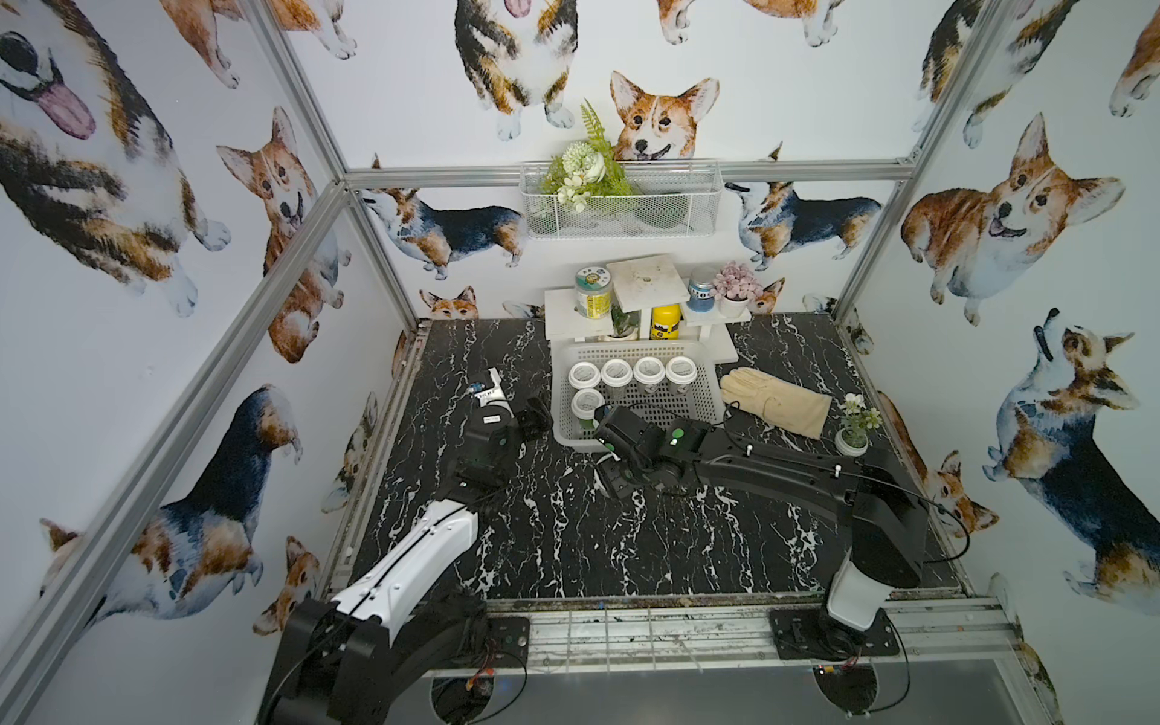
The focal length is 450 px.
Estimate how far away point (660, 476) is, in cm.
59.2
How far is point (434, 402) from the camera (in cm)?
107.5
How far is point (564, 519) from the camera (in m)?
0.890
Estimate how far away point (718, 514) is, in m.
0.895
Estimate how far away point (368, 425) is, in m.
1.055
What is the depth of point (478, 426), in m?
0.626
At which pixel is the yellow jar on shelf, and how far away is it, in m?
(666, 321), 1.099 m
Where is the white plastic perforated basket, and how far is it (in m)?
(705, 400), 0.987 m
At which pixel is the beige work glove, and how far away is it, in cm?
(764, 393), 107.7 cm
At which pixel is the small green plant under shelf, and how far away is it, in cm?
(623, 322), 112.4 cm
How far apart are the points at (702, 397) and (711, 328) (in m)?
0.205
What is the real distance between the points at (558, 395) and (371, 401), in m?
0.464
